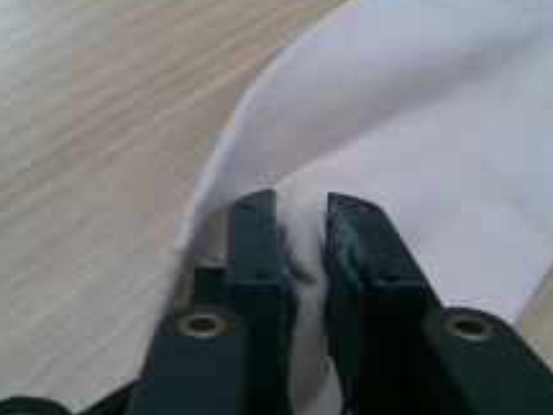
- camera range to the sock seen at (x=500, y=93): 0.138 m.
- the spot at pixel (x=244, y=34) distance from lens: 0.149 m.
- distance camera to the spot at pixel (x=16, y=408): 0.059 m.
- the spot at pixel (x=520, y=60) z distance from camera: 0.146 m.
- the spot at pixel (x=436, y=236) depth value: 0.108 m.
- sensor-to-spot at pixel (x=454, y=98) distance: 0.132 m.
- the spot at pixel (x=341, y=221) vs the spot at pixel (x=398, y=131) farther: The spot at pixel (x=398, y=131).
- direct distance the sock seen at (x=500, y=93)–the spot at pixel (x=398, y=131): 0.034 m.
